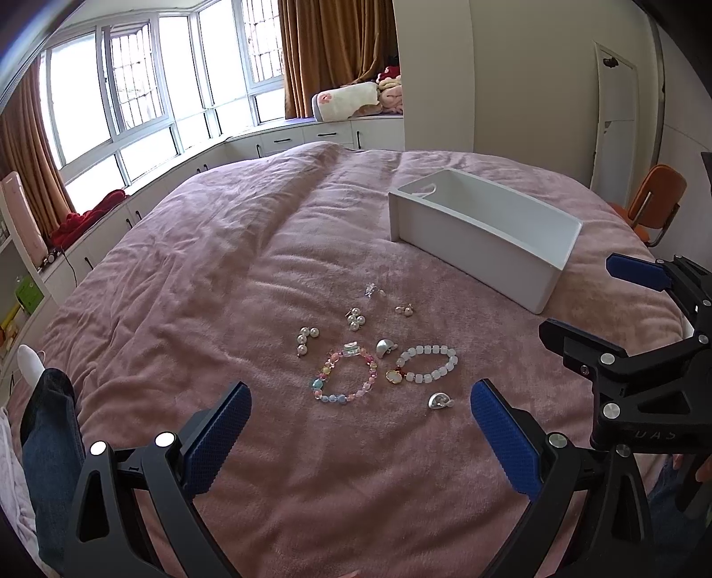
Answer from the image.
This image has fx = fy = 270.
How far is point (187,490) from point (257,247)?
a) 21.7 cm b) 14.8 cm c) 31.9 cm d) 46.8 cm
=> d)
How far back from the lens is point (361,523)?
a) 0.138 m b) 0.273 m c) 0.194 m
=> c)
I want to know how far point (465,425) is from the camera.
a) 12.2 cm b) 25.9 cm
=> b)
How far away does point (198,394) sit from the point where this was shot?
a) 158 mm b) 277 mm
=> b)
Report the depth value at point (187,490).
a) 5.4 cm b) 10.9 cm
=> a)
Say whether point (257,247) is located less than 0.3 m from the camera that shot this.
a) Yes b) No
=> b)
